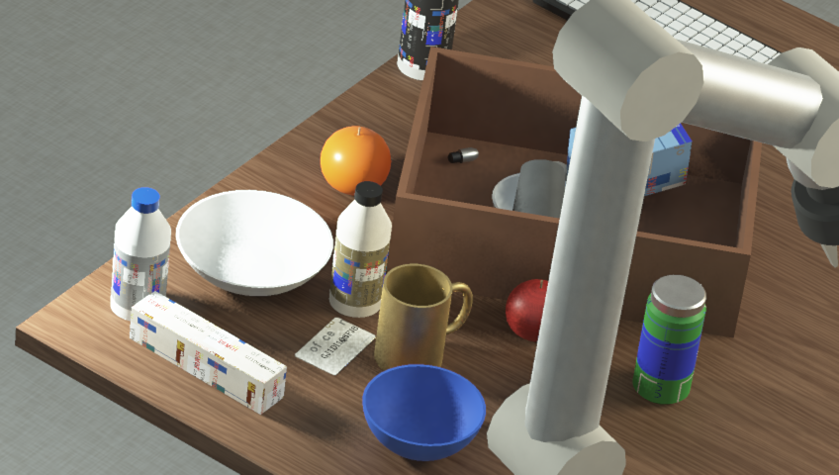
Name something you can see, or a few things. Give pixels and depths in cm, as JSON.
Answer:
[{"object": "mug", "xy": [417, 316], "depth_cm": 393.9}, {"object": "bottle", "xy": [139, 252], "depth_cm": 396.2}]

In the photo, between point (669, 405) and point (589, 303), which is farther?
point (669, 405)

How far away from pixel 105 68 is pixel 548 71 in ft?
4.931

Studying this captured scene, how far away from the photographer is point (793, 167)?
143.10 inches

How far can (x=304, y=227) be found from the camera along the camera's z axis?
414.2cm

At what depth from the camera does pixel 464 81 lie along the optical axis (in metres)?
4.303

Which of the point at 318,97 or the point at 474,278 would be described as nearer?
the point at 474,278

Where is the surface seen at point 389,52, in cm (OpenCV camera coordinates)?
(-4.8, -29.2, 575.1)

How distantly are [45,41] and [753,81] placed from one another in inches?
93.84

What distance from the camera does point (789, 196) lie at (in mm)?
4334

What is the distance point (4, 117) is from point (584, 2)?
1255 mm

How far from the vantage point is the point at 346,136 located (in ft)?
13.815

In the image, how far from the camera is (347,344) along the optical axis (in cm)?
402.8

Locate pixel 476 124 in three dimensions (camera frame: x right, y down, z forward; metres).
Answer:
(0.068, -0.135, 4.338)

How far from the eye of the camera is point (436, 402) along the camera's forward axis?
3.941 metres

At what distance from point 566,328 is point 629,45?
1.096ft

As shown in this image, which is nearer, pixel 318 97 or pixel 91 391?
pixel 91 391

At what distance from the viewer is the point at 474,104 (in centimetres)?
432.1
